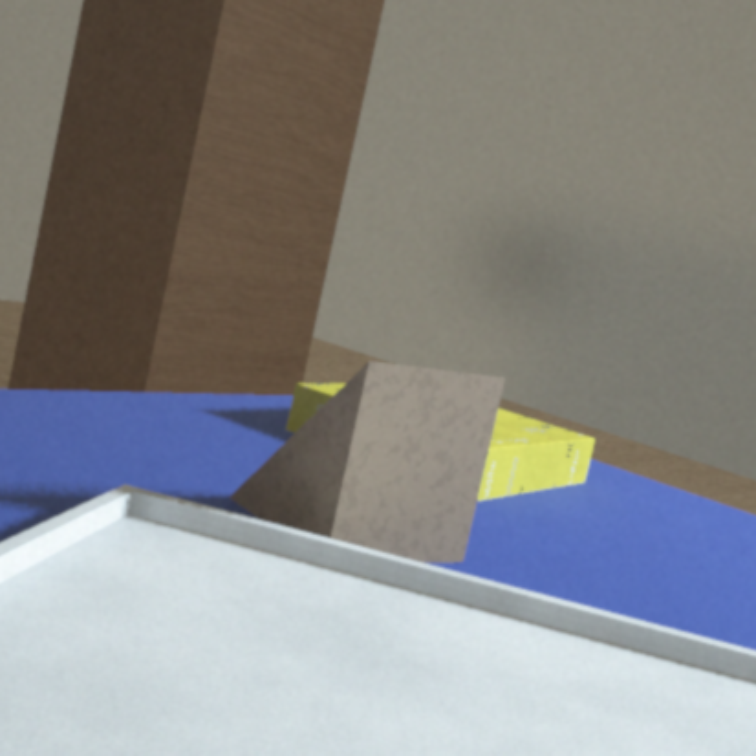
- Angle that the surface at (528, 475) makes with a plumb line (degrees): 0
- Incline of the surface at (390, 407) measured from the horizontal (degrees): 90
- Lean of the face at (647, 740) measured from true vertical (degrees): 90
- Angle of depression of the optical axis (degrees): 8
